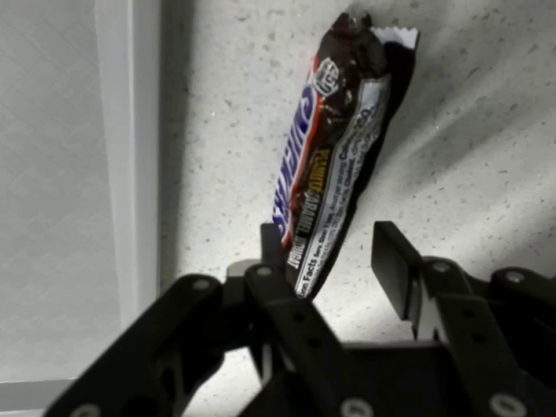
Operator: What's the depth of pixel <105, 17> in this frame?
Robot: Approx. 0.125 m.
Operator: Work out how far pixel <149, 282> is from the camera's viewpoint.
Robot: Approx. 0.202 m.
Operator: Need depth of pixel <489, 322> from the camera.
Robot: Approx. 0.099 m.
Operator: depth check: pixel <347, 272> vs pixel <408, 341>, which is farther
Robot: Pixel <347, 272>.
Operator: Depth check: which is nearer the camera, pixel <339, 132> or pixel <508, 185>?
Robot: Pixel <339, 132>.
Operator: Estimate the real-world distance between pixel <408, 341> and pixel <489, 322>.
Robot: Approx. 0.018 m.
